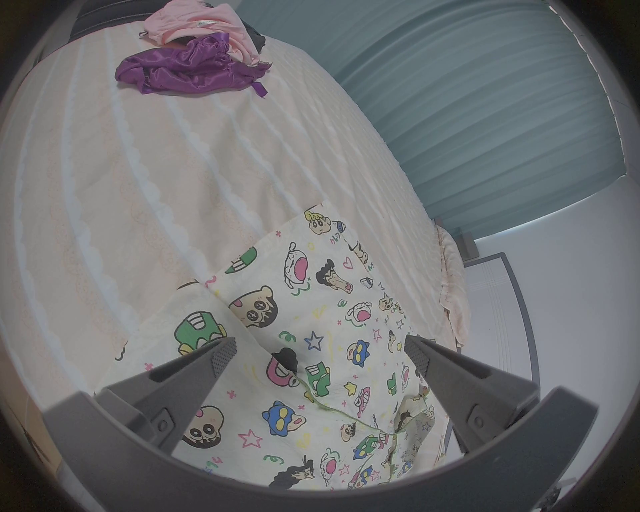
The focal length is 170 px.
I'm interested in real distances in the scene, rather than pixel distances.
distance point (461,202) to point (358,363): 1.63 meters
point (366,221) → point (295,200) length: 0.19 meters
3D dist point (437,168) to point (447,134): 0.27 meters
